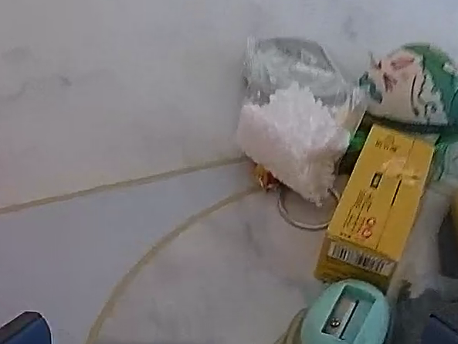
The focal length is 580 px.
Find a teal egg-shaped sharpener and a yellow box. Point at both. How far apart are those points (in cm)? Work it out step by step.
Teal egg-shaped sharpener: pixel (344, 332), depth ≈ 20.3 cm
Yellow box: pixel (374, 219), depth ≈ 22.3 cm
Gap across the image ≈ 4.2 cm
Depth gap = 22.3 - 20.3 = 2.0 cm
Straight-line distance = √(gap across the image² + depth gap²) = √(4.2² + 2.0²) = 4.7 cm
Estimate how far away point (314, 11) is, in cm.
39.3
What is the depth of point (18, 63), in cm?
34.2
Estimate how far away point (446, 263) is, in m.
0.247
